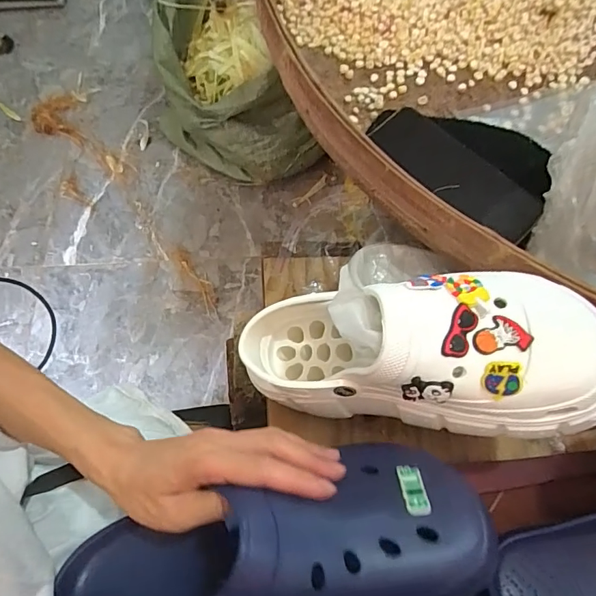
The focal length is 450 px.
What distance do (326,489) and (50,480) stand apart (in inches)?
9.54

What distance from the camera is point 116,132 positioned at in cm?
155.4

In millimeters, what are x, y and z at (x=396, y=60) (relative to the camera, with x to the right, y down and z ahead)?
(118, -288, 571)

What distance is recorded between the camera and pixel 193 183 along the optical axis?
1.42 metres

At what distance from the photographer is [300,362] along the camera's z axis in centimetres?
37.2

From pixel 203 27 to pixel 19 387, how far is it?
1.31m

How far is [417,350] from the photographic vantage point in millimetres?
272

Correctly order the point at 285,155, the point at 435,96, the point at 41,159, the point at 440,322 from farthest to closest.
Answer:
the point at 41,159 > the point at 285,155 > the point at 435,96 > the point at 440,322

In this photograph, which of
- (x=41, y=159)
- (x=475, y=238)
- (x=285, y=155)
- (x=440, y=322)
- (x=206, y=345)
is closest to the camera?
(x=440, y=322)

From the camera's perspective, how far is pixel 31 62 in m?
1.74

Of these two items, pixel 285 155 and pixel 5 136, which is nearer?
pixel 285 155

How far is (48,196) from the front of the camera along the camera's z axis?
139.2 centimetres

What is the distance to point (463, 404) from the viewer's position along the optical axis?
289 mm

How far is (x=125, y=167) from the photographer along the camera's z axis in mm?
1437

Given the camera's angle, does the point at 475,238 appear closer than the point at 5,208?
Yes

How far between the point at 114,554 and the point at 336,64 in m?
0.57

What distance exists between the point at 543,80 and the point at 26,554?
681 mm

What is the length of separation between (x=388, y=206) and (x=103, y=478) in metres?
0.31

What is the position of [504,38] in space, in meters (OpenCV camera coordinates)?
(0.248, -0.313, 0.577)

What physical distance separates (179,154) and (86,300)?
0.56 m

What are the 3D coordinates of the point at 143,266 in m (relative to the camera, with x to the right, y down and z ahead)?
(-0.432, -0.087, 1.251)

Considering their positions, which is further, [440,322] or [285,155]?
[285,155]

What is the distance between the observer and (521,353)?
0.27m
